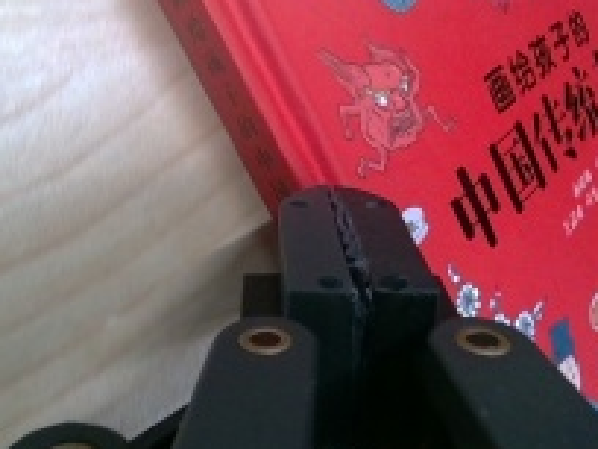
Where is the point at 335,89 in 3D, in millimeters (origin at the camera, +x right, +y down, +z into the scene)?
(6, -22, 106)

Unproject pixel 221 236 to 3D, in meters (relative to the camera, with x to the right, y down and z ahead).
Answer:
(-0.014, 0.002, 0.111)

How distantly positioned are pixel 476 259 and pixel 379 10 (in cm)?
5.1

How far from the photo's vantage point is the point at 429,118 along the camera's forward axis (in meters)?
0.125

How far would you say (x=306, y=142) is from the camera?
0.102m

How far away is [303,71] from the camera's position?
0.336 feet

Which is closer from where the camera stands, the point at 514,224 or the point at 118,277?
the point at 118,277

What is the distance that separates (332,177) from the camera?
0.104 m

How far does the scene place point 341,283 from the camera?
7.6 cm

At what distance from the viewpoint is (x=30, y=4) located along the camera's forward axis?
0.313 ft

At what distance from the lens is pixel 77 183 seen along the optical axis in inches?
3.78

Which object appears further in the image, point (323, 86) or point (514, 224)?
point (514, 224)

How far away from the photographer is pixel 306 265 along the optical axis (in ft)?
0.262

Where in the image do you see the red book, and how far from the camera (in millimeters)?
(529, 101), 157 millimeters

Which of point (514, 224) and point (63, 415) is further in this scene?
point (514, 224)

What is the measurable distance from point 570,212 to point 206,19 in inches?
4.32

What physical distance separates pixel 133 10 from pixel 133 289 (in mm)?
46
